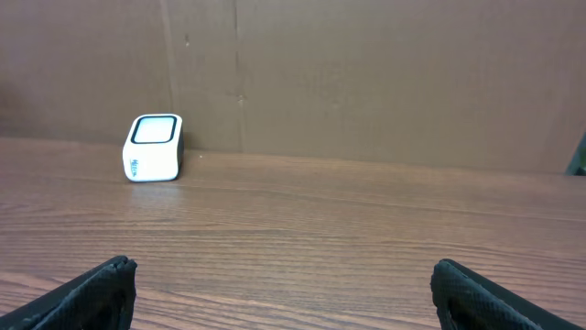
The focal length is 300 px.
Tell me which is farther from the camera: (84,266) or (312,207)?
(312,207)

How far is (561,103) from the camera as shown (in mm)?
536

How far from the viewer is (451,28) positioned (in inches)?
19.95

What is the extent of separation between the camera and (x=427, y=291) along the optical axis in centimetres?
31.9

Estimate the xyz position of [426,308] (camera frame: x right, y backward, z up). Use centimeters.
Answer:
(13.8, -29.8, -14.6)

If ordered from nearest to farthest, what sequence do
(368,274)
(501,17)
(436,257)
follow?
(368,274) < (436,257) < (501,17)

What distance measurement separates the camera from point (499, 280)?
0.335m

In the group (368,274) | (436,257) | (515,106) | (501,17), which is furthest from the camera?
(515,106)

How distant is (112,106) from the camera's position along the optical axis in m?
0.645

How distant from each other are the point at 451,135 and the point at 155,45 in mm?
610

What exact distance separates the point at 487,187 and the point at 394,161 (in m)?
0.172

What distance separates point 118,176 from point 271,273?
1.211 feet

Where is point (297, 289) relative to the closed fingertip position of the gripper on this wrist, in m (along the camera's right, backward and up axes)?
(0.007, -0.222, -0.099)

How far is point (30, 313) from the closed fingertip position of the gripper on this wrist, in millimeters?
63

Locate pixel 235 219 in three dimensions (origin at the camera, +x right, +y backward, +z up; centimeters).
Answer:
(-7.8, -42.7, -8.0)

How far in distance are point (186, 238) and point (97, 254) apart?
10.3cm

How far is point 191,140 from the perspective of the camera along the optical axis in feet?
2.155

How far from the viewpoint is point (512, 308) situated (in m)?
0.065

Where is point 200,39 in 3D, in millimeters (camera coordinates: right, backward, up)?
(-172, -564, 236)

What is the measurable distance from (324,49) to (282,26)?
0.087m

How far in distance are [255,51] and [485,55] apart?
41.2cm

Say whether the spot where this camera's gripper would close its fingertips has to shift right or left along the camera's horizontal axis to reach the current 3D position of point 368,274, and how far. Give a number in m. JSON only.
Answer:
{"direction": "right", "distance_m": 0.089}

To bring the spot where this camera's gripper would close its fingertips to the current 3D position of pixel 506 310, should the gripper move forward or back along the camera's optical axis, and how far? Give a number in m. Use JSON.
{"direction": "back", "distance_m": 0.029}

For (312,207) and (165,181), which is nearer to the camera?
(312,207)

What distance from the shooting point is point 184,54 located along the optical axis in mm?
579

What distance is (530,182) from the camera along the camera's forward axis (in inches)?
21.84

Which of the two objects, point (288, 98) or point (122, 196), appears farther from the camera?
point (288, 98)
